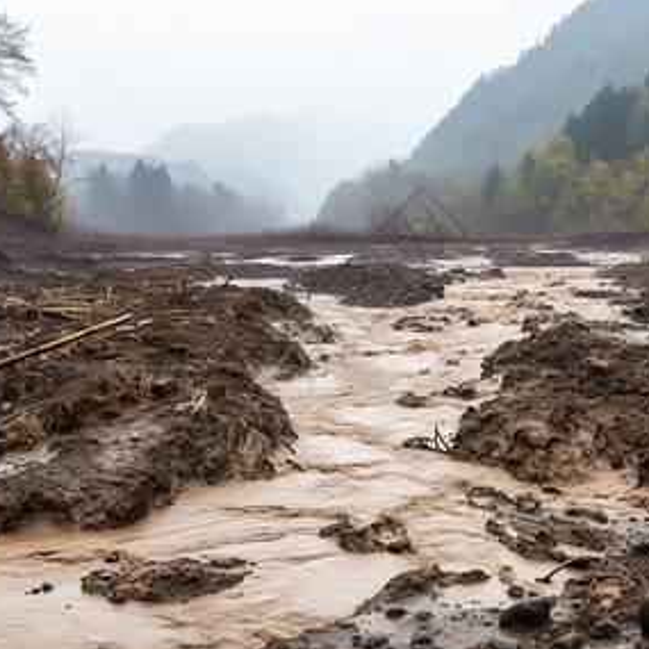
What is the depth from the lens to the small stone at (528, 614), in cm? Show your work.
Edges: (499, 617), (551, 612)
Real size parallel to the image plane ≈ 22.4 cm
Size in pixels = √((551 - 499)² + (617 - 612)²) = 52 px
Focal length ≈ 670 px
Depth = focal length × real size / size in pixels = 670 × 22.4 / 52 = 288.6 cm
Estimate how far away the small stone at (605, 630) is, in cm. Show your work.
Edges: (590, 631), (620, 631)
Real size parallel to the image plane ≈ 12.5 cm
Size in pixels = 620 - 590 = 30 px
Depth = focal length × real size / size in pixels = 670 × 12.5 / 30 = 279.2 cm
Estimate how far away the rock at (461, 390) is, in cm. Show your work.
Edges: (442, 391), (476, 391)
Real size parallel to the image plane ≈ 40.0 cm
Size in pixels = 476 - 442 = 34 px
Depth = focal length × real size / size in pixels = 670 × 40.0 / 34 = 788.2 cm
